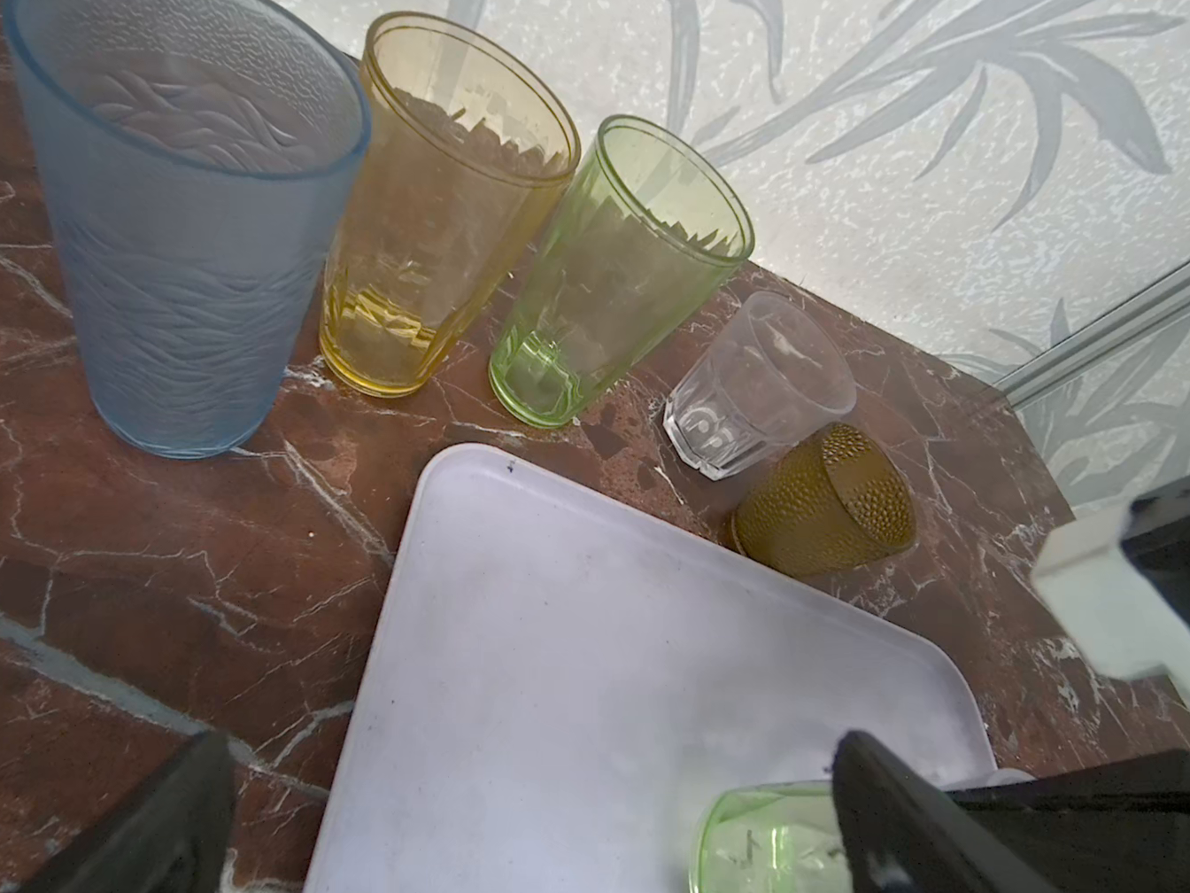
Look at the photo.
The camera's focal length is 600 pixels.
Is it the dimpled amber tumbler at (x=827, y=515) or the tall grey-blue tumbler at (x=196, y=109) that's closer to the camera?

tall grey-blue tumbler

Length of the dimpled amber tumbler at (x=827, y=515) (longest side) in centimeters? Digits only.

9.1

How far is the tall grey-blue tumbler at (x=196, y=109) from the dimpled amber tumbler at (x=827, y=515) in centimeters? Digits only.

32.2

